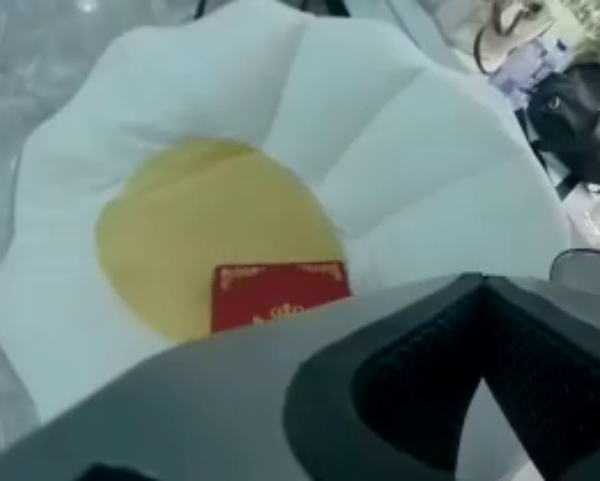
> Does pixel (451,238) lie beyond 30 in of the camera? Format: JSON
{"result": false}
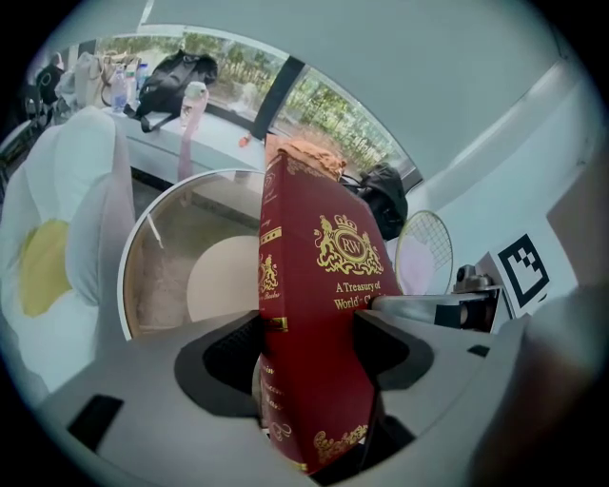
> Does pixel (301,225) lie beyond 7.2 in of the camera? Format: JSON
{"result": false}
